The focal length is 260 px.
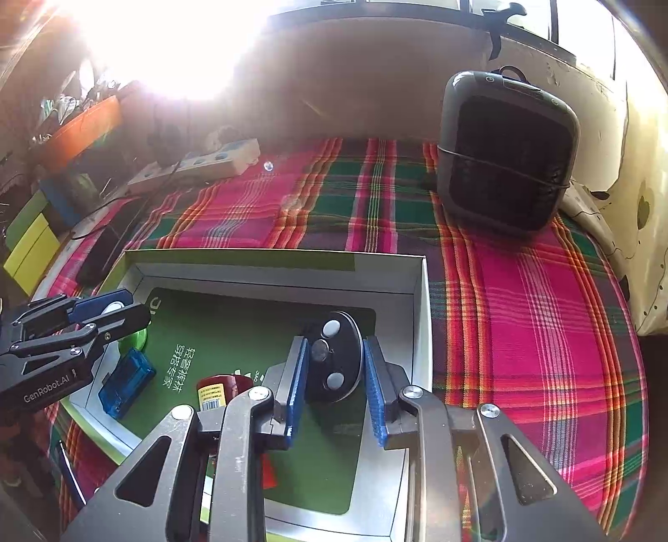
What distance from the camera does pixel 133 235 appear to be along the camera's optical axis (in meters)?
0.25

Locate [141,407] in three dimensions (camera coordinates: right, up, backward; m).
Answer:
(-0.128, -0.086, -0.121)

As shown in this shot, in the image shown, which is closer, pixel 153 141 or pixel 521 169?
pixel 521 169

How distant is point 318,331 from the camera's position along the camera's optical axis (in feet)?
0.41

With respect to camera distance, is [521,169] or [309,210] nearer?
[521,169]

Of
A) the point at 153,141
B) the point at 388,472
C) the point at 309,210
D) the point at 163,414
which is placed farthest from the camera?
the point at 153,141

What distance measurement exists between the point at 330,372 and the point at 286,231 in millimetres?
138

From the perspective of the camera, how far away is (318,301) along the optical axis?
0.16m

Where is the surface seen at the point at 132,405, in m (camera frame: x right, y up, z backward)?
(-0.139, -0.087, -0.121)

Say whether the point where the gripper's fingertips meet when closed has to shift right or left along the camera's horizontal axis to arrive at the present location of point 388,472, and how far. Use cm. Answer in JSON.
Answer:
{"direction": "right", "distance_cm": 2.6}

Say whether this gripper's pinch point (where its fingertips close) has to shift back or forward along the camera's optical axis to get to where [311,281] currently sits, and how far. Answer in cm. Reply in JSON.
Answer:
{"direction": "forward", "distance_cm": 2.7}

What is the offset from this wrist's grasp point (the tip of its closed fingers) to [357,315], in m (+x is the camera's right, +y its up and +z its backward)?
(0.014, 0.015, -0.023)

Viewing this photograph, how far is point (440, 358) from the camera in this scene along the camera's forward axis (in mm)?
134

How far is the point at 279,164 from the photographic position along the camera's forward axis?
0.31 meters

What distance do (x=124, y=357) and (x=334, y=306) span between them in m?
0.15

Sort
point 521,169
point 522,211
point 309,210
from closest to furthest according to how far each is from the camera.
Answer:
1. point 521,169
2. point 522,211
3. point 309,210

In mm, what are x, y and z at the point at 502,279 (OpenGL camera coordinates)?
(128, 1, -162)

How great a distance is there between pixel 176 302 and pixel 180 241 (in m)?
0.08

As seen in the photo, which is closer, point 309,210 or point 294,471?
point 294,471

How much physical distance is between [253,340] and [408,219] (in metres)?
0.16

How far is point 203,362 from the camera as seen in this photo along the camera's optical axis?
14.2 cm

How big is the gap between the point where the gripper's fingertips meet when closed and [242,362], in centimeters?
5.7

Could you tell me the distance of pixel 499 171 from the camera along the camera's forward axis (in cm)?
15.2

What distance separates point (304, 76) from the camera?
0.919ft

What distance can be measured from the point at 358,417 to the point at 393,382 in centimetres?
4.8

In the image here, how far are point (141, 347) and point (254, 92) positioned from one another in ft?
1.24

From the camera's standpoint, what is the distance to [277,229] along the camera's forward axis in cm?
21.8
